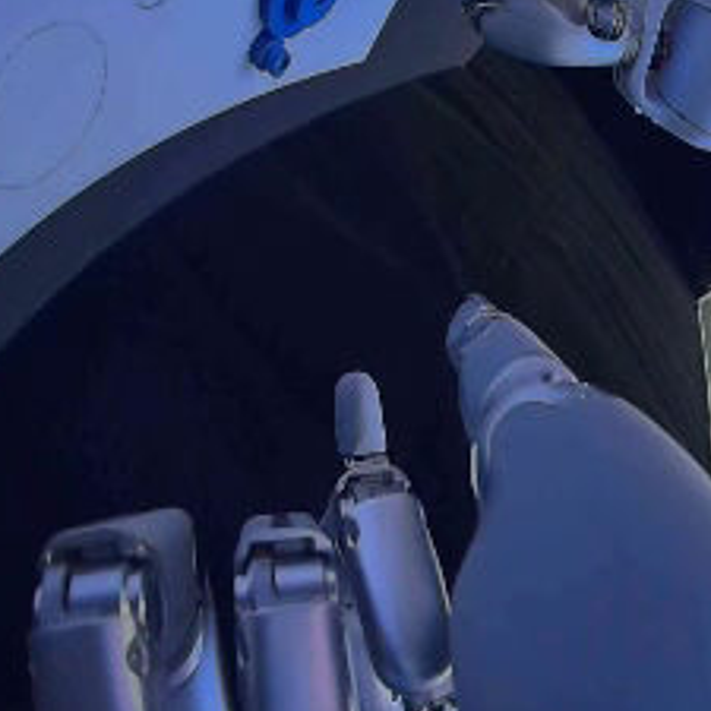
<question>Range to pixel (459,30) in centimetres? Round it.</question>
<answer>56</answer>
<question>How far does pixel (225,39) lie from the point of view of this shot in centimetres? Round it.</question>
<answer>23</answer>
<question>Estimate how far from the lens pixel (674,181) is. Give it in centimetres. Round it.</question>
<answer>222</answer>
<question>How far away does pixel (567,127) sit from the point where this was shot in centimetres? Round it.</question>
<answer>202</answer>
